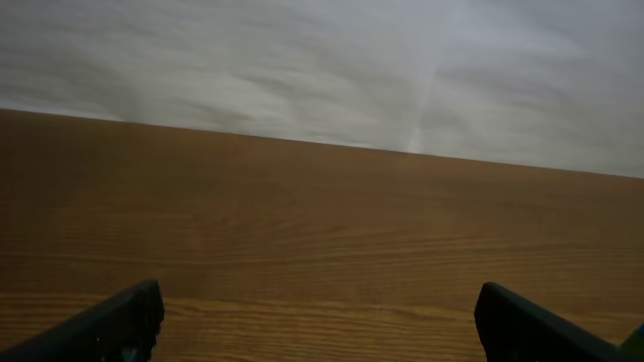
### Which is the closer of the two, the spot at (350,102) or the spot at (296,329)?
The spot at (296,329).

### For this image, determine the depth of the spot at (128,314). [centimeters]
8.2 centimetres.

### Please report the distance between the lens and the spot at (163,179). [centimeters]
46.2 centimetres.

